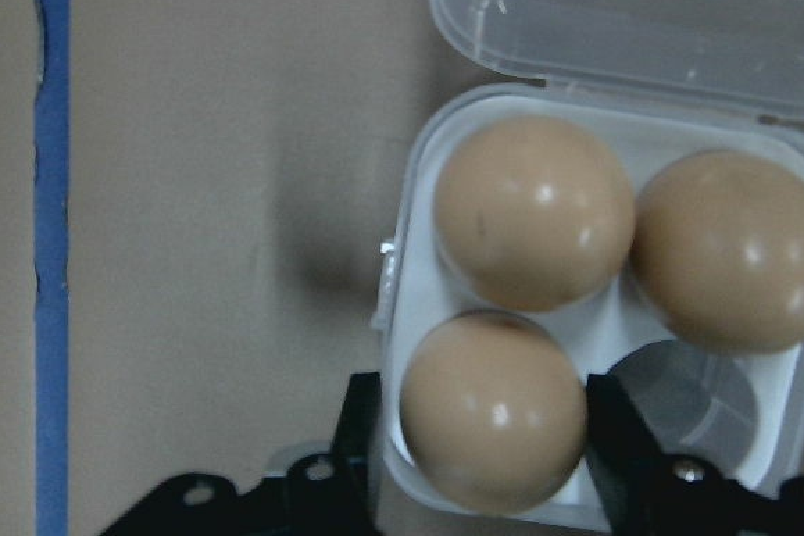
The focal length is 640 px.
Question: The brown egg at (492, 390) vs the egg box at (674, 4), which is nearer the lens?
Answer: The brown egg

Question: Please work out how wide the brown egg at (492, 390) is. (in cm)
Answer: About 3.9 cm

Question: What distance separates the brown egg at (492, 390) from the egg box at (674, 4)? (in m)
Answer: About 0.116 m

